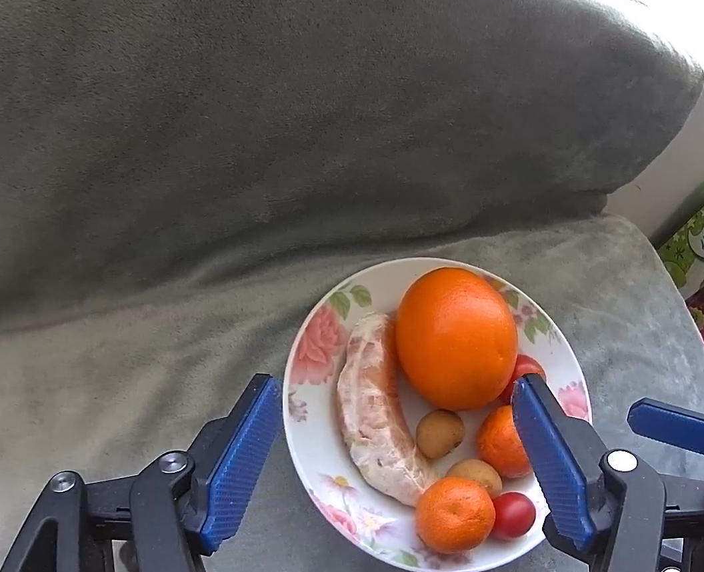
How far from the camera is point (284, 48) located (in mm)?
156

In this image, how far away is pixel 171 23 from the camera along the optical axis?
126 mm

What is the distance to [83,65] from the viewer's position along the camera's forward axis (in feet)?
0.41

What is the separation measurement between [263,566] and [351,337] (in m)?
0.13

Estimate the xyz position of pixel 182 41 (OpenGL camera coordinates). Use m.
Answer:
(-0.072, 0.097, -0.135)

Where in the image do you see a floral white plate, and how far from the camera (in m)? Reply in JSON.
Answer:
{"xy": [309, 363], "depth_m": 0.204}

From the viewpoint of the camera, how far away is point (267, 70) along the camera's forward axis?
162 mm

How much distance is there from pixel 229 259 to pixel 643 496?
0.820ft

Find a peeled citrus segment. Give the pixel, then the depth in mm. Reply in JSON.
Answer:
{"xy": [376, 417], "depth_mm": 185}

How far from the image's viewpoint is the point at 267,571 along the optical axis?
16.7 centimetres

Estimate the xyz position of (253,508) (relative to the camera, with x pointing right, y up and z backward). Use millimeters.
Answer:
(-53, -113, -184)

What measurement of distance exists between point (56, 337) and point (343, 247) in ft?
0.66

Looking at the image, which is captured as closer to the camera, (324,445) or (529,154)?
(324,445)

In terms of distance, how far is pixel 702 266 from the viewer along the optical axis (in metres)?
0.54

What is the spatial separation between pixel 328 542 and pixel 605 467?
6.31 inches

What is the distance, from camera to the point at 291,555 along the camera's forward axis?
174 mm

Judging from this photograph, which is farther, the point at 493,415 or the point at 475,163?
the point at 475,163

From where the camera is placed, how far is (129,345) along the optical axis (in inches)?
8.24

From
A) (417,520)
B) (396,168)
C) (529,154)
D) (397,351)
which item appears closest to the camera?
(417,520)
